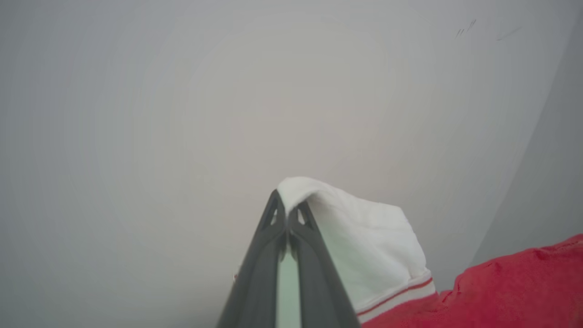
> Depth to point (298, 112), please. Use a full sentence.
Measured from the camera, point (298, 112) is 39.8 cm away.
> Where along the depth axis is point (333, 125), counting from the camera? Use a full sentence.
Point (333, 125) has a depth from the camera of 42.0 cm.
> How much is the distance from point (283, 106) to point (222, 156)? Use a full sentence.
The Euclidean distance from point (283, 106) to point (222, 156) measures 14.0 cm.
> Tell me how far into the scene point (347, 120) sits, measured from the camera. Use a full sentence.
From the viewpoint of this photo, point (347, 120) is 42.2 cm away.
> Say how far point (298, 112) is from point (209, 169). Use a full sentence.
The distance of point (298, 112) from point (209, 169) is about 18.8 cm.
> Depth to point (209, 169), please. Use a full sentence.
The picture puts point (209, 169) at a depth of 39.6 cm.
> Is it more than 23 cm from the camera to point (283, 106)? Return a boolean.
true
